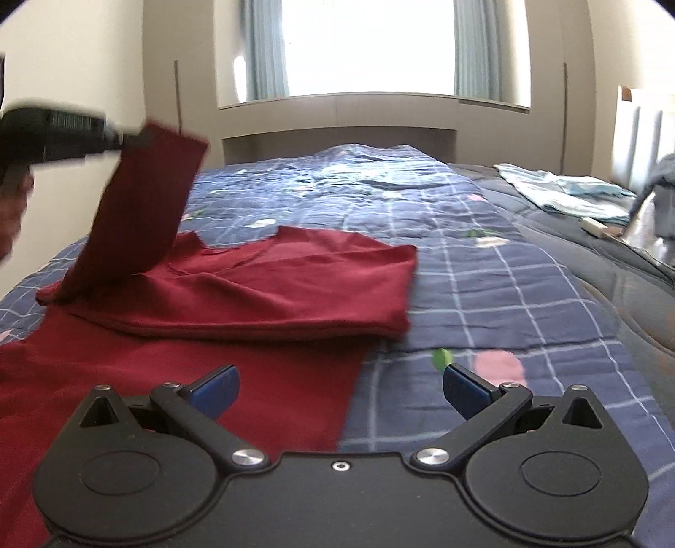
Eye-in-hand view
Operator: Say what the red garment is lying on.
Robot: The red garment is lying on a blue patterned bedspread.
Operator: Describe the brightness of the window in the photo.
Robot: Very bright and overexposed
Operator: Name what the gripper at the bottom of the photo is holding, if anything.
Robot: Nothing, its jaws are open
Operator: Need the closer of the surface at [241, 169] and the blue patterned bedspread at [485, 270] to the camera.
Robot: The blue patterned bedspread at [485, 270]
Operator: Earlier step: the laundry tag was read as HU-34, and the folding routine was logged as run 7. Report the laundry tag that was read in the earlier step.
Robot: The laundry tag was read as HU-34.
